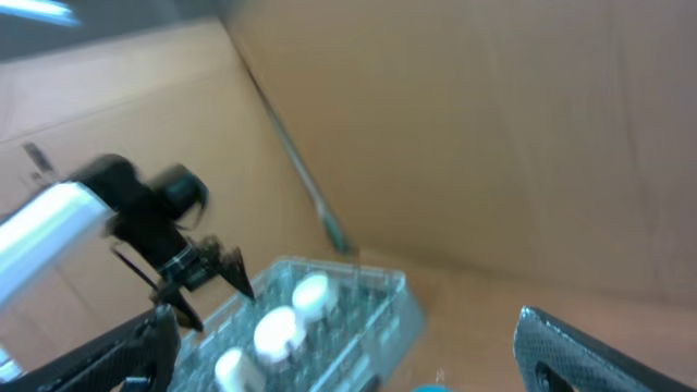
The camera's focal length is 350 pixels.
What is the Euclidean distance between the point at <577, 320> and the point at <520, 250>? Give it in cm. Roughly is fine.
13cm

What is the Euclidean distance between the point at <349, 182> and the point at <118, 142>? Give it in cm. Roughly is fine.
48cm

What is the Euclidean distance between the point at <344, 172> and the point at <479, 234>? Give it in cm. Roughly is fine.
31cm

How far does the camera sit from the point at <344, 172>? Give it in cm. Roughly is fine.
78cm

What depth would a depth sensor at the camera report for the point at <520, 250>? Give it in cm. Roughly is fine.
58cm

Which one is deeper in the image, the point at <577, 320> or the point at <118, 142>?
the point at <118, 142>

